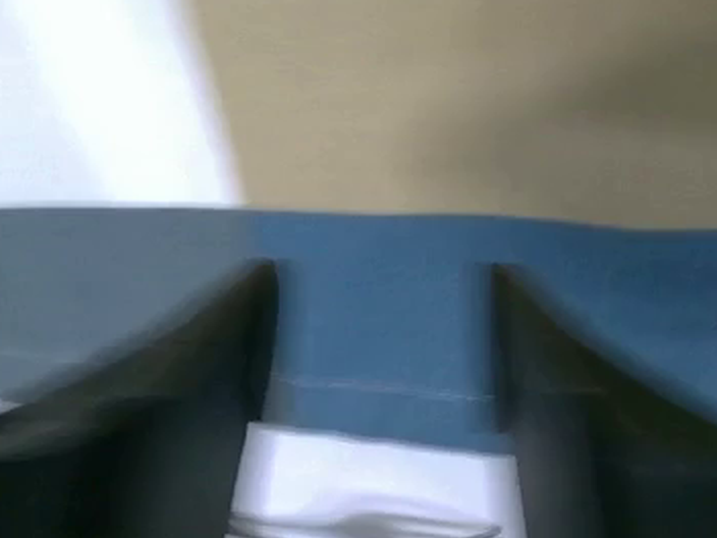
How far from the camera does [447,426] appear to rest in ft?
0.77

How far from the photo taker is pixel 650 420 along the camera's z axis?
78 millimetres

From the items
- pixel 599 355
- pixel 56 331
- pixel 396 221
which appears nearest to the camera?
pixel 599 355

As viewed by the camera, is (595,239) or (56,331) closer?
(595,239)

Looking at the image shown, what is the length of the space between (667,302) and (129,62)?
14.3 cm

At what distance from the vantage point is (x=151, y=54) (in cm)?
19.4

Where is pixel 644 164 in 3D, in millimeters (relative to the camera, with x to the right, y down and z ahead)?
(61, -22, 166)

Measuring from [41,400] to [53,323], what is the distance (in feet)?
0.62

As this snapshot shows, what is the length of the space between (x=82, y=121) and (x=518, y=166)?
117mm

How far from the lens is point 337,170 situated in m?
0.20

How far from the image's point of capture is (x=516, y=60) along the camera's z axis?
16.3cm

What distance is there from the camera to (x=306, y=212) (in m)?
0.21

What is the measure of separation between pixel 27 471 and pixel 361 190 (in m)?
0.15

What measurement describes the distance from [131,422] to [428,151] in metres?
0.12

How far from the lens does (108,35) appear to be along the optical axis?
19.6 cm

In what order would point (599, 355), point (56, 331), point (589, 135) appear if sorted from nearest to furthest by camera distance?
1. point (599, 355)
2. point (589, 135)
3. point (56, 331)

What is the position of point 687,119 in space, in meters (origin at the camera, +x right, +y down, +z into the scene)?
(0.067, -0.030, 0.157)

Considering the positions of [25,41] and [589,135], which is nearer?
[589,135]

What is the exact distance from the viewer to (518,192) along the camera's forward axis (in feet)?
0.59

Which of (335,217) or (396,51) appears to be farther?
(335,217)

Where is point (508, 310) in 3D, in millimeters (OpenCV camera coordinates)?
(22, 6, 118)

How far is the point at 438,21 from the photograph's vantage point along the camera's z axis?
164mm

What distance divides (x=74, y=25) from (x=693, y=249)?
0.16 m
